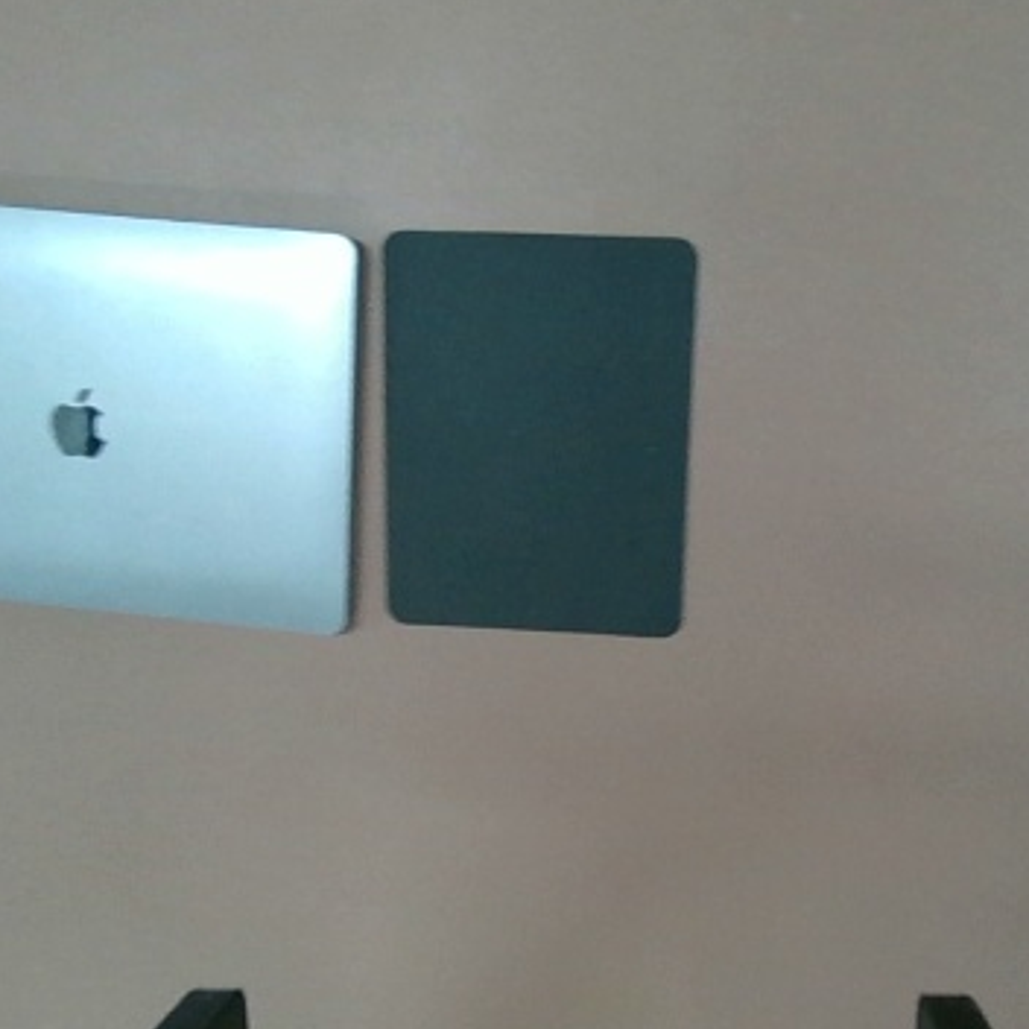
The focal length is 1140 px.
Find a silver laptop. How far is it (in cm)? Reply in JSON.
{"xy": [89, 410], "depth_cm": 60.7}
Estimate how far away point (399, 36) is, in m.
0.56
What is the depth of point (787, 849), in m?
0.65
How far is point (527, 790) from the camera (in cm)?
64.7
